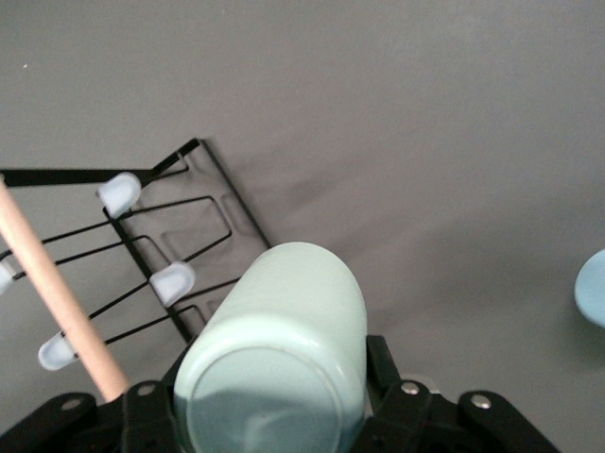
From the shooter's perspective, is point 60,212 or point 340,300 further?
point 60,212

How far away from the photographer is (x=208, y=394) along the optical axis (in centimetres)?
10.9

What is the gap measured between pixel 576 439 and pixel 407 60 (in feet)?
1.273

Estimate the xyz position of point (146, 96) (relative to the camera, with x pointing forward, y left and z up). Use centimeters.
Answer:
(36.2, 15.7, 13.1)

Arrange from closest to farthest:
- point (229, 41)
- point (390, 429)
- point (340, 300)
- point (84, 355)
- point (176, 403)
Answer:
1. point (390, 429)
2. point (176, 403)
3. point (340, 300)
4. point (84, 355)
5. point (229, 41)

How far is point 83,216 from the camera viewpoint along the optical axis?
1.279 feet

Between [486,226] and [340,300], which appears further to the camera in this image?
[486,226]

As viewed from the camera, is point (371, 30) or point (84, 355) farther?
point (371, 30)

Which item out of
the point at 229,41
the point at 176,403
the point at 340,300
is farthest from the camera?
the point at 229,41

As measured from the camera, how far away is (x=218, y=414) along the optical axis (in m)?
0.109

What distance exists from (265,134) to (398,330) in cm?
23.0

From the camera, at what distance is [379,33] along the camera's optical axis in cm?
32.2

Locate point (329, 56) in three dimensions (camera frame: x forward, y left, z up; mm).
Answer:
(331, -22, 157)

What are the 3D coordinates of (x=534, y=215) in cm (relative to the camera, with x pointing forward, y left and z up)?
(32.4, -20.5, 1.1)

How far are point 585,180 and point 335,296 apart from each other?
0.977 feet

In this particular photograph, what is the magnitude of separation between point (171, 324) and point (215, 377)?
310 mm

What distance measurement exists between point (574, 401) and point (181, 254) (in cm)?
40.6

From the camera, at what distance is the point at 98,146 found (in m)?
0.378

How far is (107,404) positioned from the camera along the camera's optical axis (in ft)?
0.371

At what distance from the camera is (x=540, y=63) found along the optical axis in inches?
12.07

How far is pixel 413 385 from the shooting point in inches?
4.41

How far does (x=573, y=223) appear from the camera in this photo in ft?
1.050

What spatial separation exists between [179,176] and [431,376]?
1.052 ft
